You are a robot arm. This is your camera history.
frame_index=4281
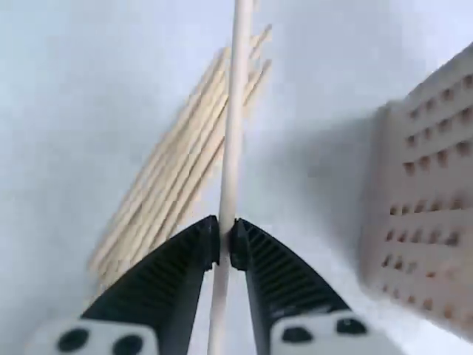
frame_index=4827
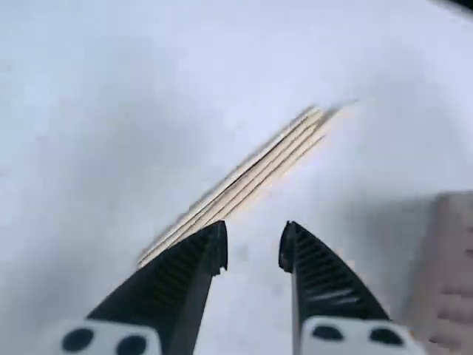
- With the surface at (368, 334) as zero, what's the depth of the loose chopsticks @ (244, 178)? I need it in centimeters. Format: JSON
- {"estimate_cm": 19.2}
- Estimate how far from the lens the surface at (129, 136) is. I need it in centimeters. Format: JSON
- {"estimate_cm": 27.3}
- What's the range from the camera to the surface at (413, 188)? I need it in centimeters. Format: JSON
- {"estimate_cm": 27.2}
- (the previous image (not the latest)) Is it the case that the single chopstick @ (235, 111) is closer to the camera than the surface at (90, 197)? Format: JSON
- {"estimate": true}
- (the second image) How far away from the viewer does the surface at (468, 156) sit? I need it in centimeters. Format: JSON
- {"estimate_cm": 28.0}
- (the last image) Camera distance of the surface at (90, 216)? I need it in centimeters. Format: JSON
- {"estimate_cm": 25.5}
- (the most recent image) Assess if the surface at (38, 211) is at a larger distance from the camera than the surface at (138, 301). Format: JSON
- {"estimate": true}
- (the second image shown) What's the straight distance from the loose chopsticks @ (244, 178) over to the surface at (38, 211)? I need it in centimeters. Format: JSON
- {"estimate_cm": 15.9}
